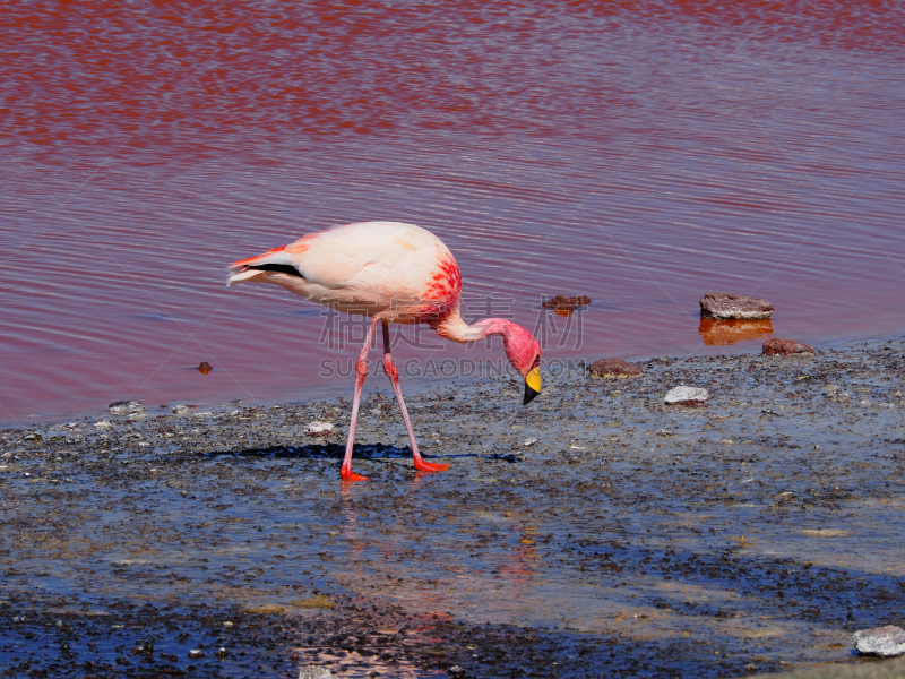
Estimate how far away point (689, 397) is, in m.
15.734
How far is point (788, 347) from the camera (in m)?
18.391
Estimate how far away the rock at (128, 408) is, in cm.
1579.7
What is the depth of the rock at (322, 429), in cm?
1490.6
